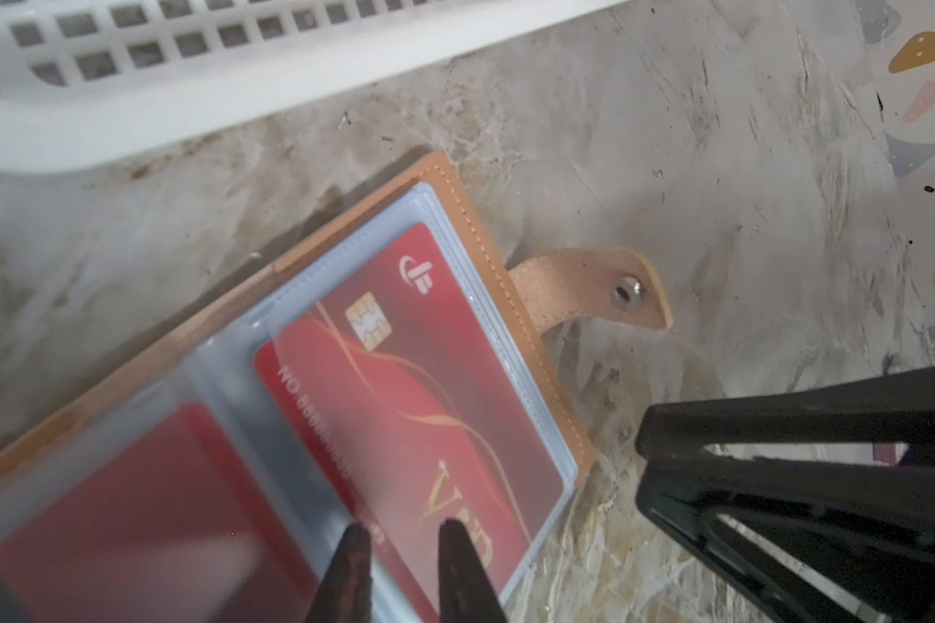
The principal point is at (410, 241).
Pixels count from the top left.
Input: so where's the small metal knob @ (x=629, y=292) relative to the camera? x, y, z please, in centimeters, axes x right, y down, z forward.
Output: (5.6, 0.7, 12.6)
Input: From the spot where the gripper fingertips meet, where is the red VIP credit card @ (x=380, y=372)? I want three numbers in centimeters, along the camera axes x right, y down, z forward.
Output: (-0.6, -2.7, 1.9)
